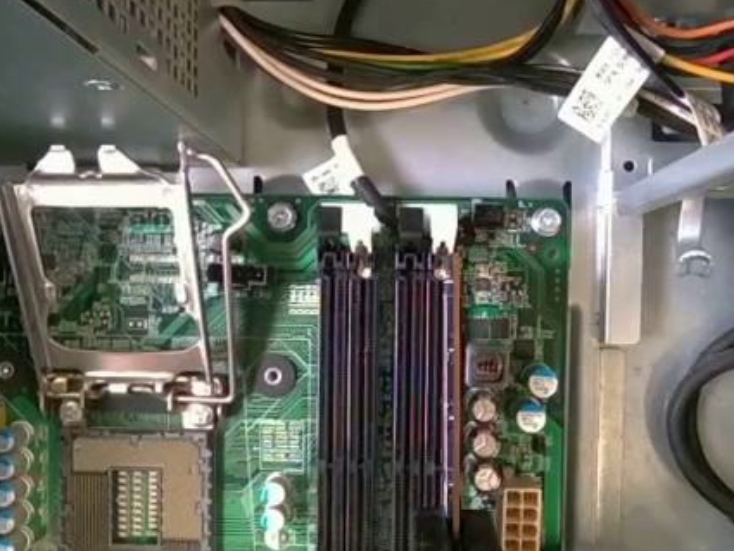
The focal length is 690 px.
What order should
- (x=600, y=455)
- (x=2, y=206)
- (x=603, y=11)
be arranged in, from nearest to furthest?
(x=603, y=11) < (x=2, y=206) < (x=600, y=455)

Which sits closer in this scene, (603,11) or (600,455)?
(603,11)

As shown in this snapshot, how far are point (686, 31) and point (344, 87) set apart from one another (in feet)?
0.282

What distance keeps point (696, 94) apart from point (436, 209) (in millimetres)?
76

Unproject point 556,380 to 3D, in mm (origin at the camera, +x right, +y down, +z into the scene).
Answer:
(50, 28, 175)

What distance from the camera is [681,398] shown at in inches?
7.38

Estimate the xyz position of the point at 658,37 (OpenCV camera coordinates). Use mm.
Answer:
(68, -56, 159)

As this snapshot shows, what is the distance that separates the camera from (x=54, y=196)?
0.169 metres

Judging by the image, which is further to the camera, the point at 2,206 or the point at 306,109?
the point at 306,109

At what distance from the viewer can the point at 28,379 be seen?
19.2 centimetres

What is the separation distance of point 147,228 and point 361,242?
62 millimetres

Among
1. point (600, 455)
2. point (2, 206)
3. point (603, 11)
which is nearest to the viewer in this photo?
point (603, 11)

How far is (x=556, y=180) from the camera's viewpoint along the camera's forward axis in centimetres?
19.4

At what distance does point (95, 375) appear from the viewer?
0.184 meters

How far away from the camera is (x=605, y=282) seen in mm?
188

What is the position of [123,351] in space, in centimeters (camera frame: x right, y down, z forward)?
(-6.5, 2.1, 18.5)

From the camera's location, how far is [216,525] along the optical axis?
0.187 m

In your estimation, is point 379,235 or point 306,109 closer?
point 379,235

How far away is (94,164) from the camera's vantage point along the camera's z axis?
0.549ft

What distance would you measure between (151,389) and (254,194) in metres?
0.059

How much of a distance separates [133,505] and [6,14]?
13.6 cm

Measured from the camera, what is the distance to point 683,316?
19.5cm

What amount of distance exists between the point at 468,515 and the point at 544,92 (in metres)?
0.112
